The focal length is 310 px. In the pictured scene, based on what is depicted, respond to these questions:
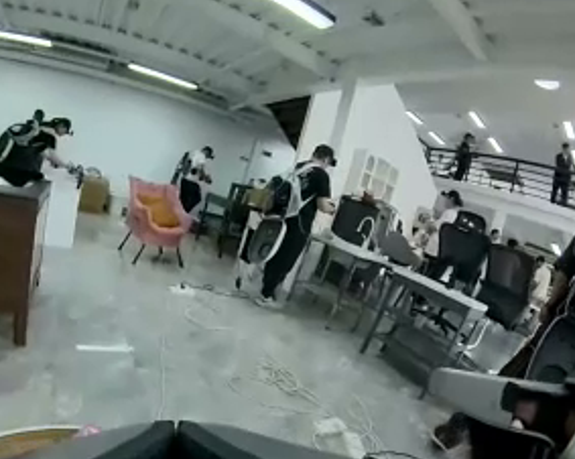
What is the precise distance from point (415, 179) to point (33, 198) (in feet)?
17.506

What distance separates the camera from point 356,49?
3123 millimetres

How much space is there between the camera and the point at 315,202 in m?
2.812

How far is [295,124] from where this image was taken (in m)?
4.912

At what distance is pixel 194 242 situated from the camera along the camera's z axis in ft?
14.008

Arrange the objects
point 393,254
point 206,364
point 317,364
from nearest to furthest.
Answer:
point 206,364 < point 317,364 < point 393,254

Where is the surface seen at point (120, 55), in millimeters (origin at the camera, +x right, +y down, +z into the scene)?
(-2179, -2646, 3776)

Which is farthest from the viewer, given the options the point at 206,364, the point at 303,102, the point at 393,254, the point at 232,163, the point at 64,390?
the point at 232,163

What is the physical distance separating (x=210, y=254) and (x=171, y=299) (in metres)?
1.756

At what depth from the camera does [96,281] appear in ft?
6.552

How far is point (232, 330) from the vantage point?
2.176m

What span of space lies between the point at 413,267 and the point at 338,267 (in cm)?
80.2

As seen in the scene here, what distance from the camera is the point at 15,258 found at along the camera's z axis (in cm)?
92.4

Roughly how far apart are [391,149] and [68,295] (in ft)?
14.737

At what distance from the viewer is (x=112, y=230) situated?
3.469 metres

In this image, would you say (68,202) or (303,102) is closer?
(68,202)

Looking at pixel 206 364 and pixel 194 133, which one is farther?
pixel 194 133

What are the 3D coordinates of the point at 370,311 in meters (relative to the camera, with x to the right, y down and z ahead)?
(0.943, 0.876, 3.485)

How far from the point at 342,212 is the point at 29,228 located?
9.794 ft

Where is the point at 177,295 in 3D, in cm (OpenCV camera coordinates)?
(-87.2, 54.0, 235.9)

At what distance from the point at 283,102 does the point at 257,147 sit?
116.3 centimetres

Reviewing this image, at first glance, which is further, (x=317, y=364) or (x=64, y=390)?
(x=317, y=364)

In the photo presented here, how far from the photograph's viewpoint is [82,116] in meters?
3.953
